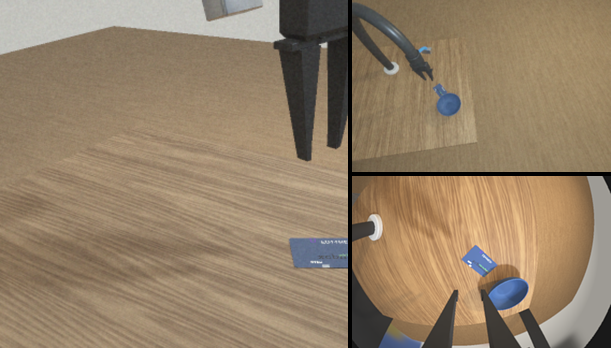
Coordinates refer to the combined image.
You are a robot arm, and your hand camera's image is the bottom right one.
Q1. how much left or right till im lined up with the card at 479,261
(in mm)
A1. 27 mm to the right.

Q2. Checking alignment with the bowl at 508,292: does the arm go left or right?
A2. Right, judging by the image.

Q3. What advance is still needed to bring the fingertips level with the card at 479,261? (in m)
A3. Roughly 0.114 m ahead of the tips.

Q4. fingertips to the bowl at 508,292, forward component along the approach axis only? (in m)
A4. I'd say 0.114 m.

